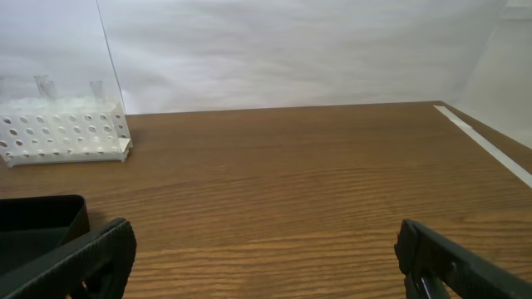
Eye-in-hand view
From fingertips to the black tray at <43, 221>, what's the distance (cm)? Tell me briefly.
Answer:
Something like 34.1 cm.
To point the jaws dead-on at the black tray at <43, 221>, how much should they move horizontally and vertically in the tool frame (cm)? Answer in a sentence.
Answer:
Go 26.2 cm to the left and 14.7 cm down.
